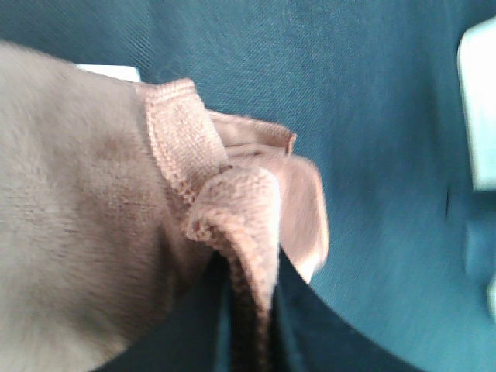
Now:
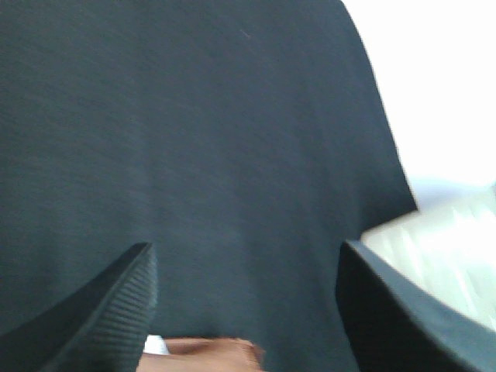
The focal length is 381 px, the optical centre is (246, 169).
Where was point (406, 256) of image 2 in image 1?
out of view
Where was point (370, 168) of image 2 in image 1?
out of view
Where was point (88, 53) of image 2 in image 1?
out of view
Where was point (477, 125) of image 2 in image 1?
out of view
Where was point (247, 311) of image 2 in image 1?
[280, 104]
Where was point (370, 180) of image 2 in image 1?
out of view
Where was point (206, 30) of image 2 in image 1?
out of view
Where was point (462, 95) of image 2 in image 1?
out of view
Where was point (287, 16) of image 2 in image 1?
out of view
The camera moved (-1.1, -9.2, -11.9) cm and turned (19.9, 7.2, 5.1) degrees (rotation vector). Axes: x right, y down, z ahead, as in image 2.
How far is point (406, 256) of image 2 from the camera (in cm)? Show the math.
Match in image 1: out of view, so can't triangulate
Depth ≈ 51.5 cm
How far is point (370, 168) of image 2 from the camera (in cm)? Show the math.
Match in image 1: out of view, so can't triangulate
Depth ≈ 67.6 cm
